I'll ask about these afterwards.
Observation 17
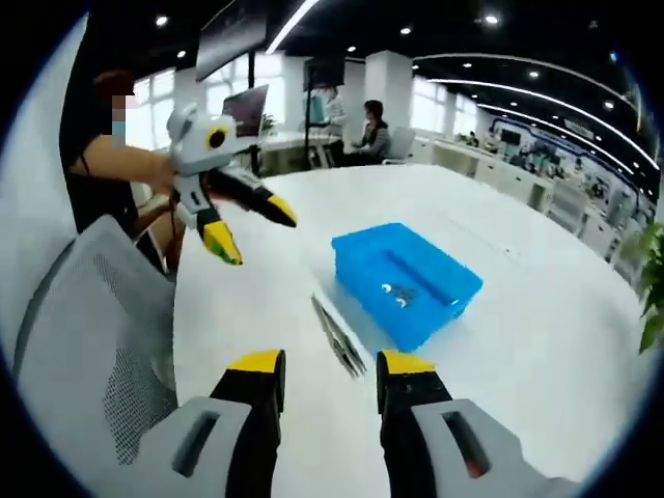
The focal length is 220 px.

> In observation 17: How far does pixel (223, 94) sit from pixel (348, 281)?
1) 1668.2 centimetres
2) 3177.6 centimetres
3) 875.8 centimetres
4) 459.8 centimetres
4
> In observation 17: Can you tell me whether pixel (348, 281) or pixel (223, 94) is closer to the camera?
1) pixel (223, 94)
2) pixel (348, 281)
2
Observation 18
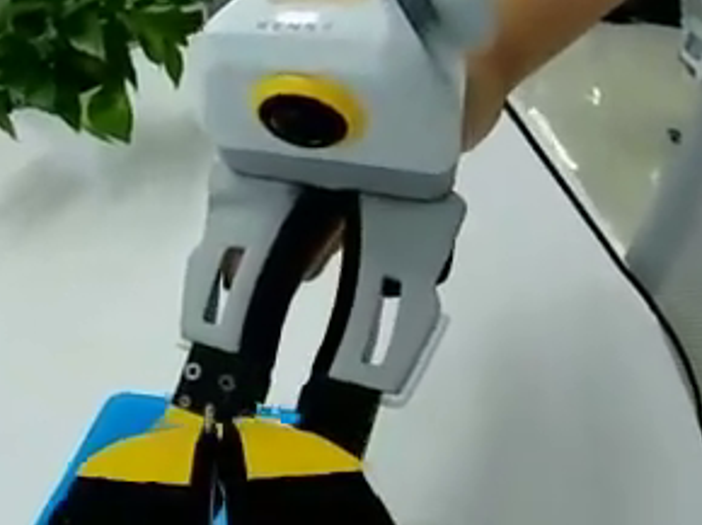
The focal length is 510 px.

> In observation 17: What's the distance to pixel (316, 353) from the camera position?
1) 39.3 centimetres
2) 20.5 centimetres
2
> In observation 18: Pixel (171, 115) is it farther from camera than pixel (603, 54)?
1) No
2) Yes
1
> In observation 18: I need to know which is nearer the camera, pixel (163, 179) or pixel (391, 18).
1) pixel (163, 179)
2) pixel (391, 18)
2
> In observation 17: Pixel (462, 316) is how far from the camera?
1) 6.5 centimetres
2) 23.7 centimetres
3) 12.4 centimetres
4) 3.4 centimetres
2
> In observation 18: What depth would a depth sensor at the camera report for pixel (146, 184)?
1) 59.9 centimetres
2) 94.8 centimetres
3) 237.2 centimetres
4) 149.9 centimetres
1
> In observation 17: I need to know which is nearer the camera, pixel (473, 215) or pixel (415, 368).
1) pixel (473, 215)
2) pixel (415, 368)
2
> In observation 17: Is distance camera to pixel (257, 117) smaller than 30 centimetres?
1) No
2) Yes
1
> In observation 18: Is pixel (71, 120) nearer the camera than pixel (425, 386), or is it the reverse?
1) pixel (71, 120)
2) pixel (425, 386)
2
